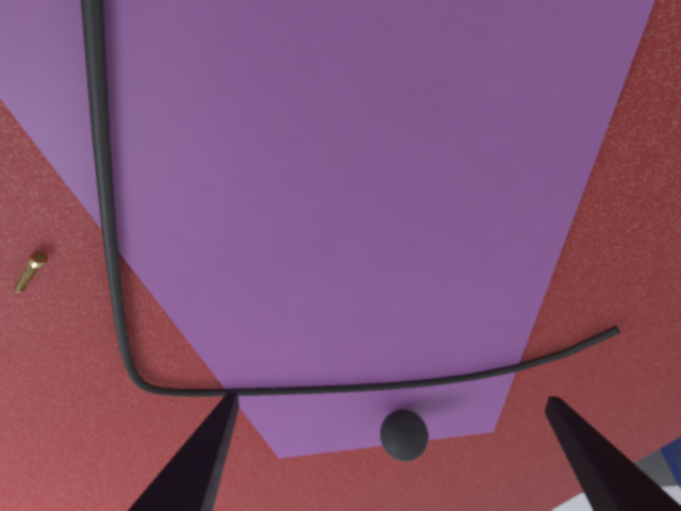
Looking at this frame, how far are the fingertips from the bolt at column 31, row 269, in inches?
around 7.8in

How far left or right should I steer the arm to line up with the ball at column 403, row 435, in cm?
right: 3.8cm

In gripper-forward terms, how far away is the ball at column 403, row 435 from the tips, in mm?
around 179mm

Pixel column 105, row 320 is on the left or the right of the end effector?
left

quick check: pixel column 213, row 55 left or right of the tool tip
left

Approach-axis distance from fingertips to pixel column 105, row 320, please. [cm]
around 13.2cm

